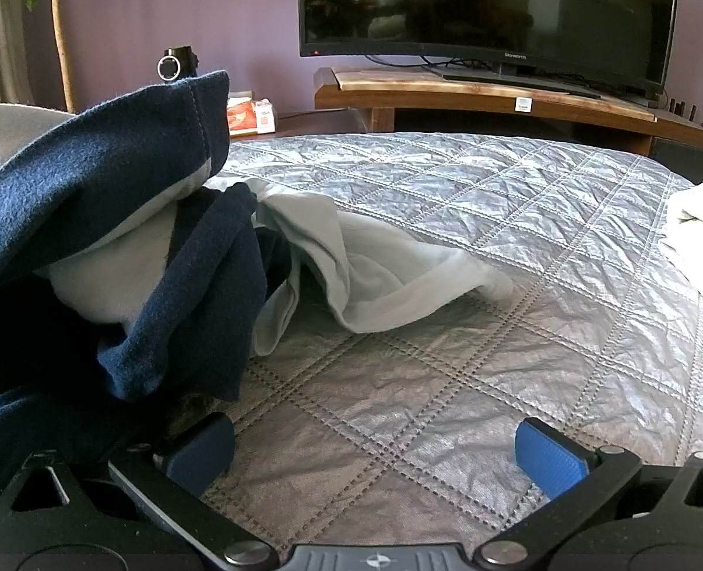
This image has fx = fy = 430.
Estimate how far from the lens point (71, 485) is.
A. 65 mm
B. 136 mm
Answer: A
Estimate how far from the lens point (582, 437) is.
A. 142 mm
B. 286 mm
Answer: A
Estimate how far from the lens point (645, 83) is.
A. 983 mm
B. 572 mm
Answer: A
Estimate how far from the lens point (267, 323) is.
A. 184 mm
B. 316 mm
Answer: A
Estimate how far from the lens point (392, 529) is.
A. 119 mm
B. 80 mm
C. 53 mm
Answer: A
